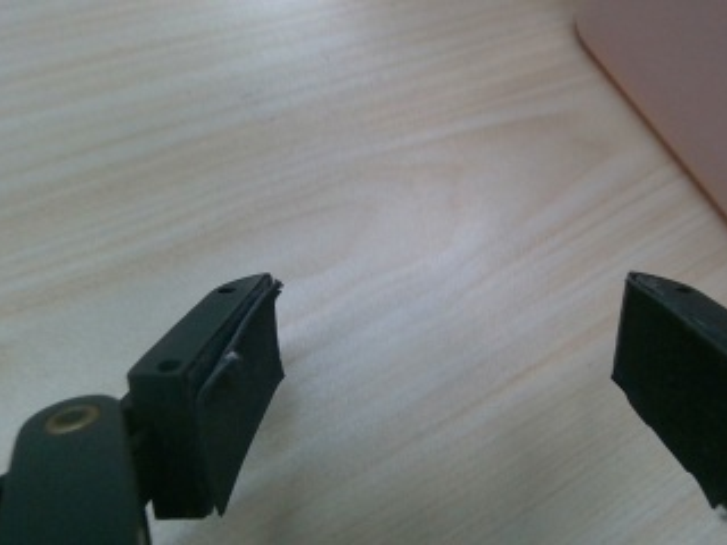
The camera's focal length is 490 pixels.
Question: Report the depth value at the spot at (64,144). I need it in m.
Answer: 0.141 m

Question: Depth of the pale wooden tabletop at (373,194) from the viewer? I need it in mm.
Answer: 144 mm

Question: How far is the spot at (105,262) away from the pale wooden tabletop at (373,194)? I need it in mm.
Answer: 73 mm

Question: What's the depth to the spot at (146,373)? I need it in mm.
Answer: 67 mm

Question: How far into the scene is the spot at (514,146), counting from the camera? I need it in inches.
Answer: 6.1 in

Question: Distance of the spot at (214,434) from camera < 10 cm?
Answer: Yes

